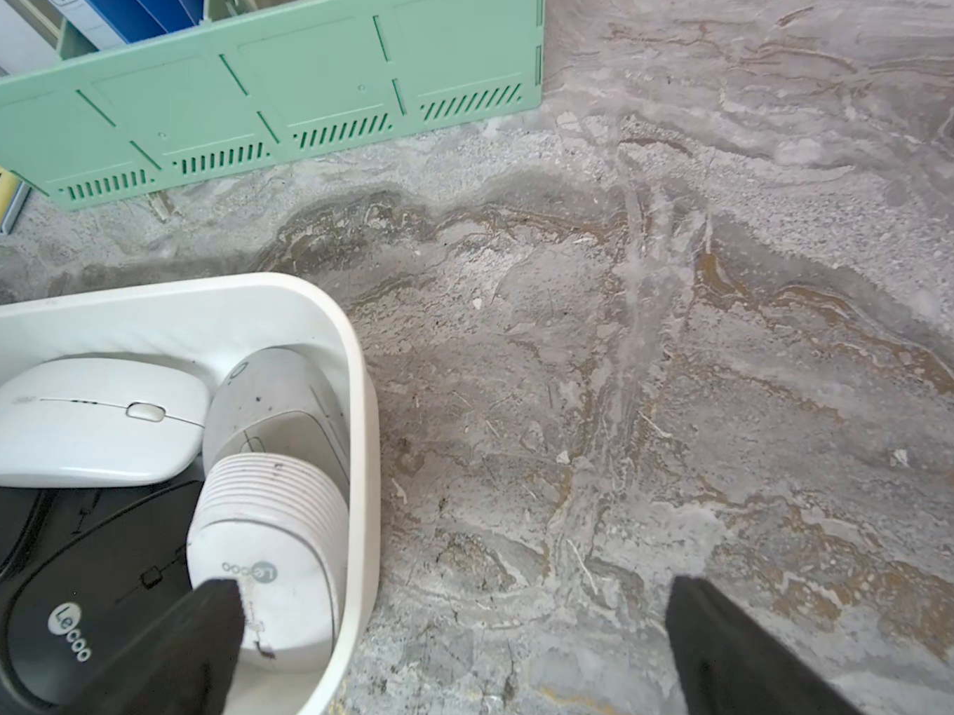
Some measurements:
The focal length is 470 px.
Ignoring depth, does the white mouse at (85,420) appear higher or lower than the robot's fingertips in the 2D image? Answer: In the 2D image, the white mouse at (85,420) appears higher than the robot's fingertips.
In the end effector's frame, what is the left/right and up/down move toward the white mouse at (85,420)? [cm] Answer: To center the white mouse at (85,420) on the tool axis, the gripper moves 17.8 cm to the left and 4.6 cm down.
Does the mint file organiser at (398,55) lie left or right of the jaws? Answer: Hmm, left.
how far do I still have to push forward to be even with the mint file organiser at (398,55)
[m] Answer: 0.222 m from the fingertips.
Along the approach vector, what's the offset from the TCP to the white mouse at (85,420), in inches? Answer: 4.7 in.
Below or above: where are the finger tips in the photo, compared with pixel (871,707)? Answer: The finger tips appear above pixel (871,707) in the photo.
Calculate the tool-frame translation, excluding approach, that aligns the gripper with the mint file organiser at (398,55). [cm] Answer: Shift 3.4 cm to the left and 10.0 cm up.
